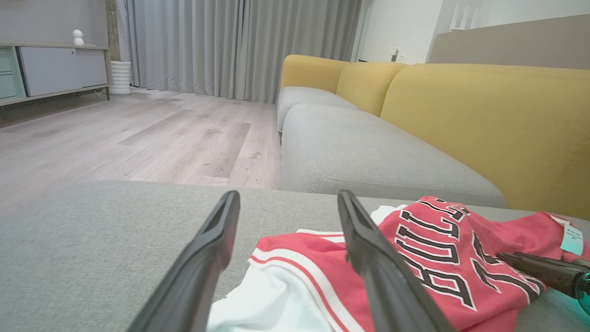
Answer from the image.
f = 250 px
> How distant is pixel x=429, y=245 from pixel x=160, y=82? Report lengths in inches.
151.7
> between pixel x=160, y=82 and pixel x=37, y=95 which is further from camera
pixel x=160, y=82
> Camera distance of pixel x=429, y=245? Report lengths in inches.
9.5
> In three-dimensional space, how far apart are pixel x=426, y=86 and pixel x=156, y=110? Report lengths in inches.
87.0
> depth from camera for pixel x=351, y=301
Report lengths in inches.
7.3
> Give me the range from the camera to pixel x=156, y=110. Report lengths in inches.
90.1
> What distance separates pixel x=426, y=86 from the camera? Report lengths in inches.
47.0
